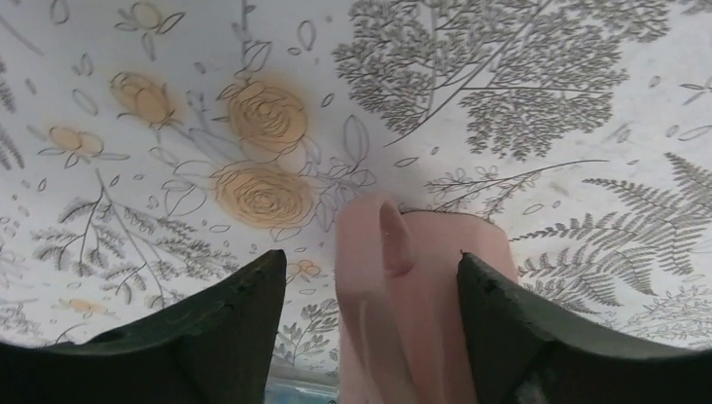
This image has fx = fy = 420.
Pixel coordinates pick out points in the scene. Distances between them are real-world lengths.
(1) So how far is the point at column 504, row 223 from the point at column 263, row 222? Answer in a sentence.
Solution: The point at column 504, row 223 and the point at column 263, row 222 are 4.1 inches apart.
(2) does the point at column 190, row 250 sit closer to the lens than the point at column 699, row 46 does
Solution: No
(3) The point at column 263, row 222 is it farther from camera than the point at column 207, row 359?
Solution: Yes
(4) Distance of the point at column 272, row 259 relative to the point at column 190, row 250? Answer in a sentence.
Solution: Between the point at column 190, row 250 and the point at column 272, row 259, the distance is 3.5 inches.
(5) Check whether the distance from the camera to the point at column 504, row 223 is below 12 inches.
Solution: Yes
